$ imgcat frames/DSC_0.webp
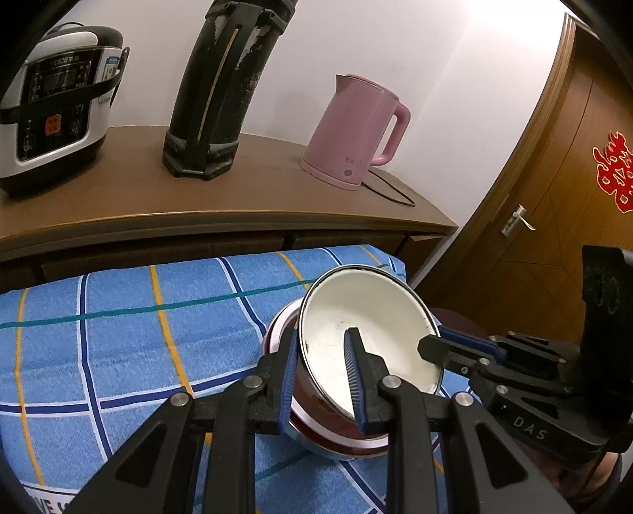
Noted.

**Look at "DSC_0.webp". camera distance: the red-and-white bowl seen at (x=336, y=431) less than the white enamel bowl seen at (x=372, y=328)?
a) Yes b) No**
a

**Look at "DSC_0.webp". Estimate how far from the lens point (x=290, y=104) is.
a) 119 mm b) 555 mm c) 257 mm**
b

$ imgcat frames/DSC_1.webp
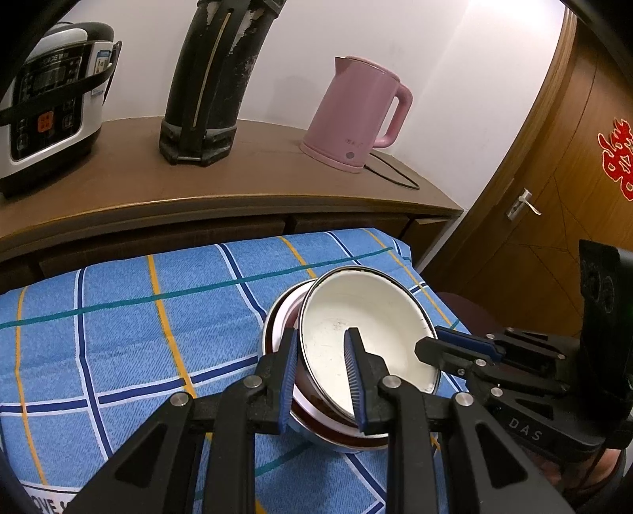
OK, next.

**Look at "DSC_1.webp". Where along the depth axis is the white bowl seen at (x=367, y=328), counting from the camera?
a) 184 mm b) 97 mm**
a

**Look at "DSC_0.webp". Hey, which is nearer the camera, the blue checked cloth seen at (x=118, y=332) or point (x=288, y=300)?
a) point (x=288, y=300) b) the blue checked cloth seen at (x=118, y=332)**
b

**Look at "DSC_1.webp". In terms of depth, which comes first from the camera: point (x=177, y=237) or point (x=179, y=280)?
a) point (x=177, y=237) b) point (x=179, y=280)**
b

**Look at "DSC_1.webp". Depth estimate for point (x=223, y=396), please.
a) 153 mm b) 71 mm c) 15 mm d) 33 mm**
b

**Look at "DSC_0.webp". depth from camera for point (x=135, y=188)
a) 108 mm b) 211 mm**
b

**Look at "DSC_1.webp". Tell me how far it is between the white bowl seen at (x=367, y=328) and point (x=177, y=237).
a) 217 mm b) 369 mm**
a

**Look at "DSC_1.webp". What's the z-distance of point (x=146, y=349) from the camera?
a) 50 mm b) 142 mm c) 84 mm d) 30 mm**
b

